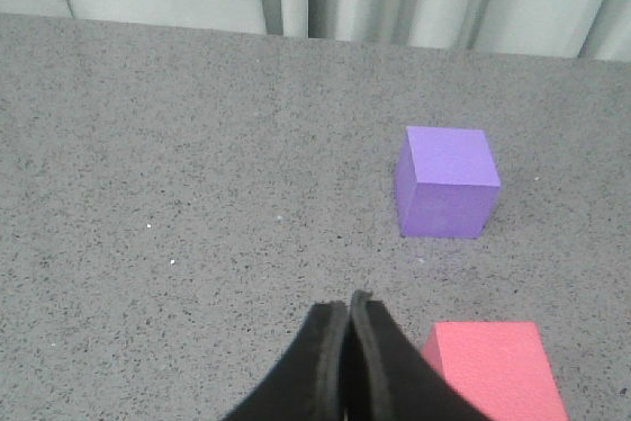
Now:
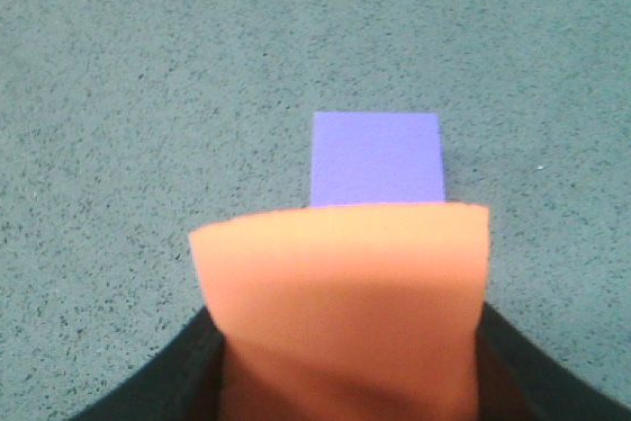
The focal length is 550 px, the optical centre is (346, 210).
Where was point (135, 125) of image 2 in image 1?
[257, 143]
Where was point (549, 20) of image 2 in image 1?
[528, 92]
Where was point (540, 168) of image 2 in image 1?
[537, 179]
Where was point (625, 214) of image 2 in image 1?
[595, 205]
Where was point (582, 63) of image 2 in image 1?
[553, 118]
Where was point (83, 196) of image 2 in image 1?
[230, 185]
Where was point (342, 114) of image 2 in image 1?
[424, 127]
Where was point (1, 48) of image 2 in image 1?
[146, 90]
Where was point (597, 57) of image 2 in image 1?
[563, 116]
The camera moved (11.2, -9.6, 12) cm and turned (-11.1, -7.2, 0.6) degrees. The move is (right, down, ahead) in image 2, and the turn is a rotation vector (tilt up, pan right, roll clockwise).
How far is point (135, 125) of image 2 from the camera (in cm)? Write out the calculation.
In image 1: (257, 143)
Lens distortion: small
Without the rotation = (257, 143) rotated by (11.1, 7.2, -0.6) degrees = (323, 33)
Parallax in x = 323 − 135 = 188 px
Pixels from centre = 323 − 346 = -23 px
Depth = (focal length × move right − pixels from centre × move ahead) / parallax = (550 × 11.2 − (-23) × 12) / 188 = (6160 − (-276)) / 188 = 6436 / 188 = 34.2 cm
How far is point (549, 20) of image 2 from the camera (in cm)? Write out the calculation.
In image 1: (528, 92)
Lens distortion: small
Without the rotation = (528, 92) rotated by (11.1, 7.2, -0.6) degrees = (622, -39)
Parallax in x = 622 − 549 = 73 px
Pixels from centre = 622 − 346 = 276 px
Depth = (focal length × move right − pixels from centre × move ahead) / parallax = (550 × 11.2 − 276 × 12) / 73 = (6160 − 3312) / 73 = 2848 / 73 = 39.0 cm
